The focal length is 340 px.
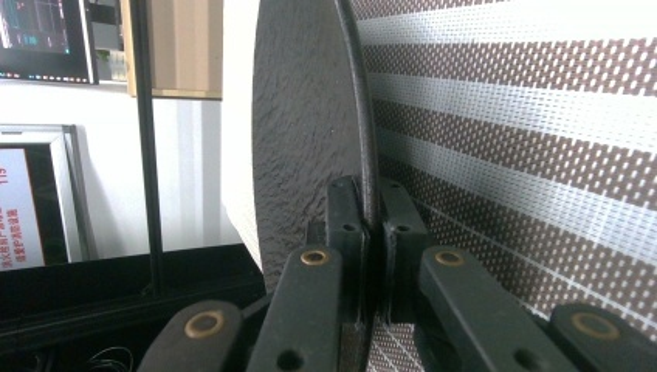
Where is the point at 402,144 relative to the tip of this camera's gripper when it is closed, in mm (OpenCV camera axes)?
(20, -24, 24)

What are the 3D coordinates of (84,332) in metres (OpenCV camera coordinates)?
(-0.692, 0.413, 0.943)

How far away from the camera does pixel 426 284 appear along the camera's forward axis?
0.226 ft

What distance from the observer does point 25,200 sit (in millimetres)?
1107

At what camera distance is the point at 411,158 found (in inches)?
5.26

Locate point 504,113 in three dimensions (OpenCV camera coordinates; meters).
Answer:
(0.051, -0.021, 0.098)

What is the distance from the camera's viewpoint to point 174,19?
1241mm

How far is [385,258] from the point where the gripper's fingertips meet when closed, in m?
0.035

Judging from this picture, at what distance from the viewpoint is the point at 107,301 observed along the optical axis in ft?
3.499

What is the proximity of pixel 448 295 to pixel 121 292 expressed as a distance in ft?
4.328

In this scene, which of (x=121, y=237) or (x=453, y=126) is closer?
(x=453, y=126)

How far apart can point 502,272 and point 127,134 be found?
139.1 cm

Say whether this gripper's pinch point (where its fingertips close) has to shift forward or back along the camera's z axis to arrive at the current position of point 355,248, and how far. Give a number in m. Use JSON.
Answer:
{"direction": "back", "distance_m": 0.034}

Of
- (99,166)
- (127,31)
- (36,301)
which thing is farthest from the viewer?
(99,166)

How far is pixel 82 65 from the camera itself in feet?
4.731

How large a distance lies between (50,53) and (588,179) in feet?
6.120

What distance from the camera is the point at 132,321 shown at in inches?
39.42

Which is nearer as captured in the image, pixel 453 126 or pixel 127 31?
pixel 453 126

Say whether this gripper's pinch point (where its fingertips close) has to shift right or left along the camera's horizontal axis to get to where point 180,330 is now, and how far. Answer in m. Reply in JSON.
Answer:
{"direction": "left", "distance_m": 0.034}

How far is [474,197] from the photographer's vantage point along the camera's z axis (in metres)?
0.109

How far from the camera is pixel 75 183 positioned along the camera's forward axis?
116.3 cm

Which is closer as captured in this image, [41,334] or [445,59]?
[445,59]

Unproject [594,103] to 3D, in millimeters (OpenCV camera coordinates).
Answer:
(63, -20, 79)

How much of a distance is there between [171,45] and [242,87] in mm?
1139

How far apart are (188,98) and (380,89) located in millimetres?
1332

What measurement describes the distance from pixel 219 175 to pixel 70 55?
815 millimetres

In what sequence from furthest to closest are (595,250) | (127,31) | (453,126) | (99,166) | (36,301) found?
(99,166)
(127,31)
(36,301)
(453,126)
(595,250)
